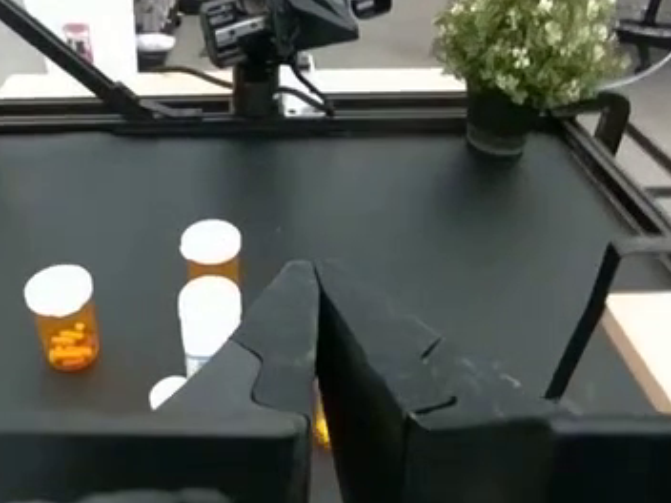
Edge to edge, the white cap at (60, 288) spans 0.046 meters.
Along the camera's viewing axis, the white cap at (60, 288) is 0.430 meters out.
